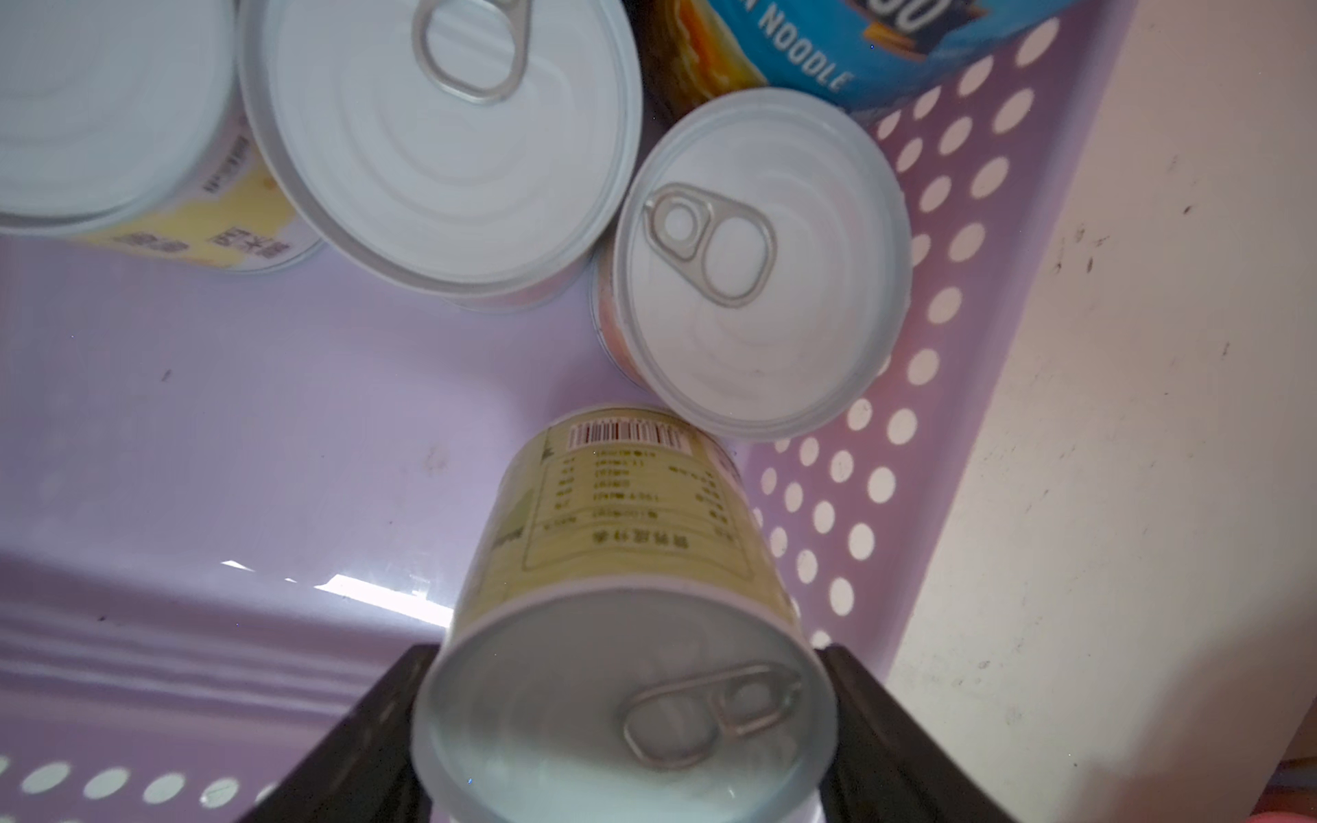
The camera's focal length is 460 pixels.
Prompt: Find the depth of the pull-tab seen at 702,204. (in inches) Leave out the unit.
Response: 4.2

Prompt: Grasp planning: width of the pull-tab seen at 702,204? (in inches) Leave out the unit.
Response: 0.8

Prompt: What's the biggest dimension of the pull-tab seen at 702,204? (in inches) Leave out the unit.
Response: 1.3

